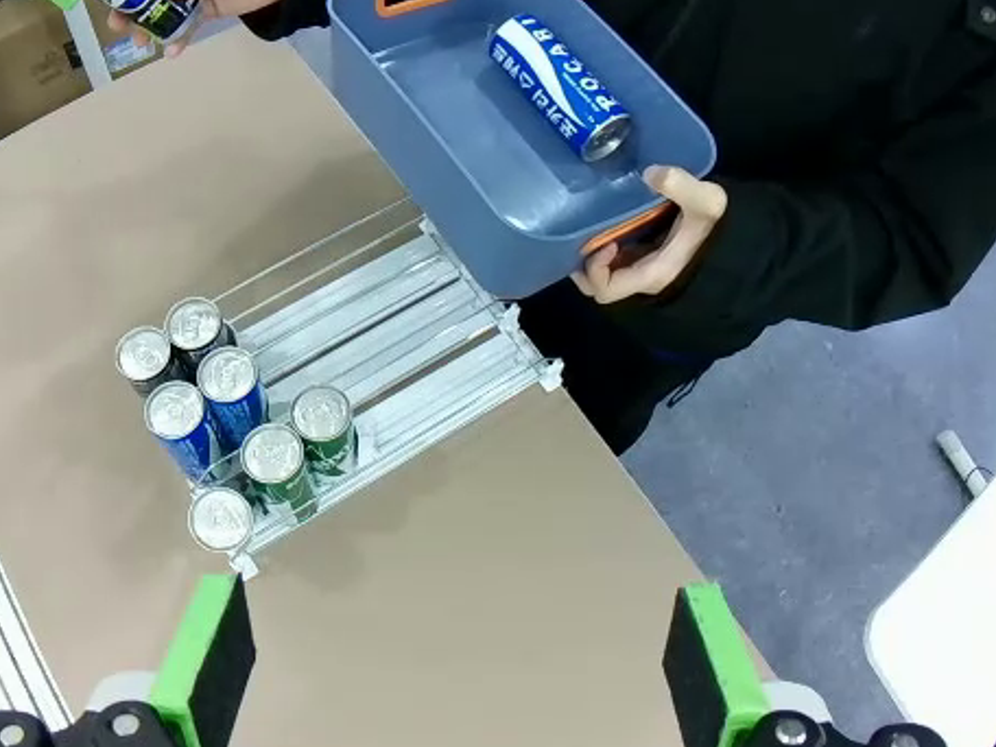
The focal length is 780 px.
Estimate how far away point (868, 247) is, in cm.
57.8
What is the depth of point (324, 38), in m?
2.16
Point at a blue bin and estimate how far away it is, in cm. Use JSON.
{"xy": [420, 49], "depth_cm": 63.8}
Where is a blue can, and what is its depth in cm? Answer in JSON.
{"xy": [531, 55], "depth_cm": 59.6}
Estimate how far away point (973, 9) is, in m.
0.45
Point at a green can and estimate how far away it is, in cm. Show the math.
Location: (324, 420)
Opposite edges: (300, 436), (354, 427)
Size in the image = sqrt((354 - 300)^2 + (436 - 427)^2) = 55 px
Real size ≈ 4.5 cm
Distance from the camera = focal length * real size / size in the image = 780 * 4.5 / 55 = 63.8 cm
